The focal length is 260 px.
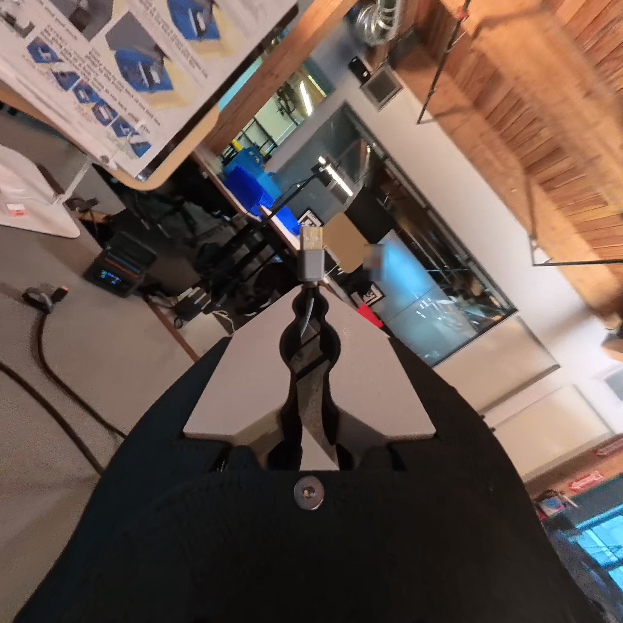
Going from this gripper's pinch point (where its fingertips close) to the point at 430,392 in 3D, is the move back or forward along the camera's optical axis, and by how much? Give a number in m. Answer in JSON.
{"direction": "back", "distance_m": 0.078}

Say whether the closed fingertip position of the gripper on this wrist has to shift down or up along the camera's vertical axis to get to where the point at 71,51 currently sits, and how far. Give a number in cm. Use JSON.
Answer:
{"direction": "up", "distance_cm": 37.1}

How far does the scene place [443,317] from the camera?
3.810 metres

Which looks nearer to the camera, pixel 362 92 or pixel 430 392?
pixel 430 392

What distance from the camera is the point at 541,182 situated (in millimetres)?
3165

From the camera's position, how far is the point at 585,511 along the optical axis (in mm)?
3762

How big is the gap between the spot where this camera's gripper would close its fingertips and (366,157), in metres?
4.285

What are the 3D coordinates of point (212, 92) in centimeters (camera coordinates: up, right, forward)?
(39.4, -17.9, 47.1)

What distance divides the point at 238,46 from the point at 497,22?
9.676ft

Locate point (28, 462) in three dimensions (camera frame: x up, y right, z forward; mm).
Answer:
(-151, -283, 261)

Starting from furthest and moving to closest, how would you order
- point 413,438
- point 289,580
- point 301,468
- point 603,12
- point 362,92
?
point 362,92
point 603,12
point 301,468
point 413,438
point 289,580

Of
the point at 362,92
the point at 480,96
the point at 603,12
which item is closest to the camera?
the point at 603,12

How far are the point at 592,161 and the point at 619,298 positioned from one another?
2192 mm

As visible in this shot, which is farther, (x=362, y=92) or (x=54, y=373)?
(x=362, y=92)

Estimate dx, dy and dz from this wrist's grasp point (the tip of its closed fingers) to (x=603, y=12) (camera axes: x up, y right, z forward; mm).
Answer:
(2030, 1999, 1635)

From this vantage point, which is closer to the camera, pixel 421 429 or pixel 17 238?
pixel 421 429

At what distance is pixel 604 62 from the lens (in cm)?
196.1

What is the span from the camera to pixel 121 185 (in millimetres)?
1972

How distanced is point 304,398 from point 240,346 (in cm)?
244.7

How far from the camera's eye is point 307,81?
12.052ft

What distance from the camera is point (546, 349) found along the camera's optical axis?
357.9cm

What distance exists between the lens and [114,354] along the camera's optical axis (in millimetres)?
410

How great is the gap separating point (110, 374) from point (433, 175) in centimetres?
413.0

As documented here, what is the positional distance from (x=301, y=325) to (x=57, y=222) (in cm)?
61.0

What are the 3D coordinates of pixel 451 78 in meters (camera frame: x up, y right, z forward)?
(2.864, 1.714, 3.207)

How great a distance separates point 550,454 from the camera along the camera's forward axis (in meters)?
3.802

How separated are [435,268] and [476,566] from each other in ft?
13.678
